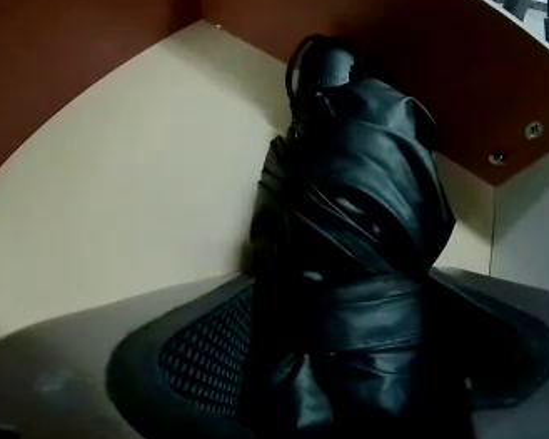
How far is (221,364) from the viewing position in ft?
0.340

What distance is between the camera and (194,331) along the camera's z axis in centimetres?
8.6

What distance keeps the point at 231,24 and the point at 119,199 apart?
138 mm

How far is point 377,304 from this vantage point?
9.2cm

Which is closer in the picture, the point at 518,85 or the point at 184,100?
the point at 518,85

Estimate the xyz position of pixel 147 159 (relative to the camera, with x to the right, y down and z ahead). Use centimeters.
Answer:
(-6.6, -2.8, 12.6)

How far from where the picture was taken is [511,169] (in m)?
0.118

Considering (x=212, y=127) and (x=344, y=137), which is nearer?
(x=344, y=137)

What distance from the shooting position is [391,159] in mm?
88

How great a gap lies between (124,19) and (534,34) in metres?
0.230

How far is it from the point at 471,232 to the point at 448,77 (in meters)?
0.097

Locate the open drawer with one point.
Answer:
[79,207]

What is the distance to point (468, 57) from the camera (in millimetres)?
83

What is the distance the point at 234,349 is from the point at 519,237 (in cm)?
16.1

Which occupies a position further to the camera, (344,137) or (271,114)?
(271,114)

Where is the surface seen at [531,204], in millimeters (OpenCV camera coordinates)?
(149, 2, 103)

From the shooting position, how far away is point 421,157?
0.286 ft

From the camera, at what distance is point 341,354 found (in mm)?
93
